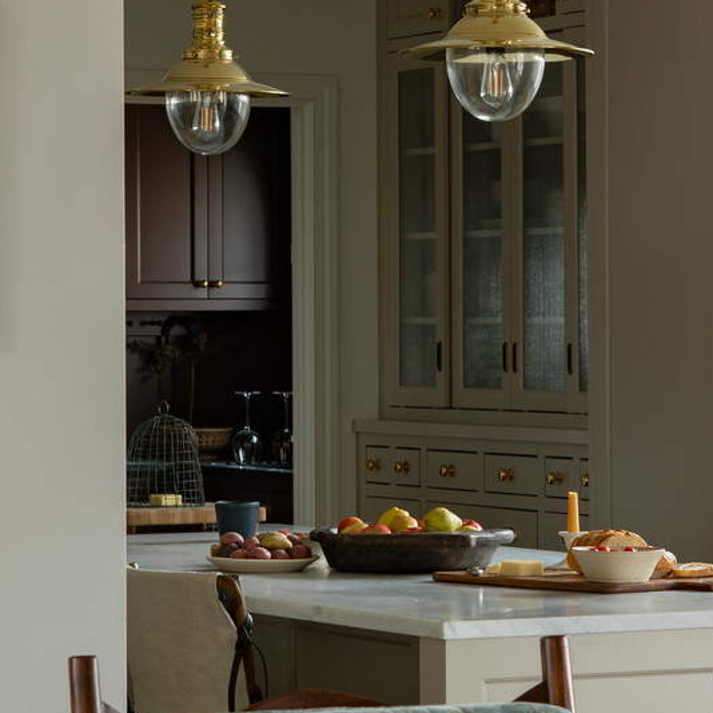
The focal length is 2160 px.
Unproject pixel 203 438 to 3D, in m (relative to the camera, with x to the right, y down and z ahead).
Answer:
(-0.59, 0.32, 8.39)

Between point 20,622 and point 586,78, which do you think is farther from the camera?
point 586,78

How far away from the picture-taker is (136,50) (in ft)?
22.5

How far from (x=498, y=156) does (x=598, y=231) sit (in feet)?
2.38

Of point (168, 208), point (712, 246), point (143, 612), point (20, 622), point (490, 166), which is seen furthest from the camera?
point (168, 208)

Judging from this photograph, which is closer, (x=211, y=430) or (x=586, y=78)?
(x=586, y=78)

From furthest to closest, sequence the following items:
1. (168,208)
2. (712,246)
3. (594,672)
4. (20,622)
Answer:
(168,208) > (712,246) > (594,672) > (20,622)

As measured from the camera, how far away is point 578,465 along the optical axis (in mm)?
6188

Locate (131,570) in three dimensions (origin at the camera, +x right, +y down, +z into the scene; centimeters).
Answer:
(-41, 39, 398)

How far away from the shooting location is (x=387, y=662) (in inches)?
161

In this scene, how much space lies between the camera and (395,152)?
7.10m

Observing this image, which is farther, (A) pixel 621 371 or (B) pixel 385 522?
(A) pixel 621 371

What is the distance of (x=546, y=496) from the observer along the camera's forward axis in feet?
20.7

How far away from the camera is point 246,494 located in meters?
7.78

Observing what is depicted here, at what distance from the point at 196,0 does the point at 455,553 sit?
10.7ft

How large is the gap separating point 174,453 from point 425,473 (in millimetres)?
1558

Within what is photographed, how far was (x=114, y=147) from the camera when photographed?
2.81m

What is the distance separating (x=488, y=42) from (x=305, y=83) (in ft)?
11.3

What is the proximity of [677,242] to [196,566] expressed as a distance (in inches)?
77.5

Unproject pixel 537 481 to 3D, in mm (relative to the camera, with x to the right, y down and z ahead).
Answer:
(532, 367, 6340)

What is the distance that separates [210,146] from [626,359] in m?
1.69

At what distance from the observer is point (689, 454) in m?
5.71

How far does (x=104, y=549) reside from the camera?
2.80 m
